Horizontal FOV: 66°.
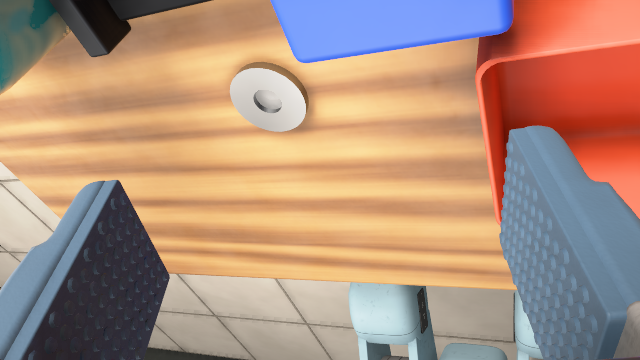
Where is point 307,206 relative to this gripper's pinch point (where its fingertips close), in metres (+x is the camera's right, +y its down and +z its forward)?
(-0.012, 0.018, 0.368)

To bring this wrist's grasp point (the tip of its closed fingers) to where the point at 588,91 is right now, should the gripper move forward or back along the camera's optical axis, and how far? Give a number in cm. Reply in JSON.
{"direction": "forward", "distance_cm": 18.9}

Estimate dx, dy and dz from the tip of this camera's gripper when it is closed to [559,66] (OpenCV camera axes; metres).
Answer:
(0.152, -0.080, 0.182)

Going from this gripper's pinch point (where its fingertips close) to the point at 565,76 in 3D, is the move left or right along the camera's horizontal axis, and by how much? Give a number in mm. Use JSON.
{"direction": "right", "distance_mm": 157}

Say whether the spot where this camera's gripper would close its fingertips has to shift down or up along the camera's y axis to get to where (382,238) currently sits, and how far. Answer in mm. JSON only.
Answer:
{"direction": "down", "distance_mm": 51}

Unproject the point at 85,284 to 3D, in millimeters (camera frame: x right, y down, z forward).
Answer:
(-50, 22, 106)

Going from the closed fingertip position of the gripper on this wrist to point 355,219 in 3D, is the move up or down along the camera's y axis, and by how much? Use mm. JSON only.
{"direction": "down", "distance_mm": 31}

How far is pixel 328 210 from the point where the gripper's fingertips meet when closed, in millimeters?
365

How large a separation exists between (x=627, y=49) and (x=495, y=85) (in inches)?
3.00

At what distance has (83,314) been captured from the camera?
104mm

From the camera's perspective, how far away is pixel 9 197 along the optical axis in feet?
8.188

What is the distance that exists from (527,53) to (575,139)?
15.0 centimetres

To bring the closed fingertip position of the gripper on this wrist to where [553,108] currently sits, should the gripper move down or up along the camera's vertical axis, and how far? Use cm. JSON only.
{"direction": "up", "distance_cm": 5.7}

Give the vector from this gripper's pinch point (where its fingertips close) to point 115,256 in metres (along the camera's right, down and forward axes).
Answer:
(-0.048, 0.010, -0.013)

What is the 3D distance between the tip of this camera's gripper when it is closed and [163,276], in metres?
0.050

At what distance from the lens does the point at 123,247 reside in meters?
0.123

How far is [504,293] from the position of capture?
1993mm

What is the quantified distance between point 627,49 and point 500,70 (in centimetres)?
7.1

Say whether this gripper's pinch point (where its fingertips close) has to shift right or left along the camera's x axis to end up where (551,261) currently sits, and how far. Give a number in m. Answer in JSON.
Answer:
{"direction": "right", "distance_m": 0.044}

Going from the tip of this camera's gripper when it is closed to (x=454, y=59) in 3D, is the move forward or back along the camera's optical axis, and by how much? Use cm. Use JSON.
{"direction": "forward", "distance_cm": 20.3}
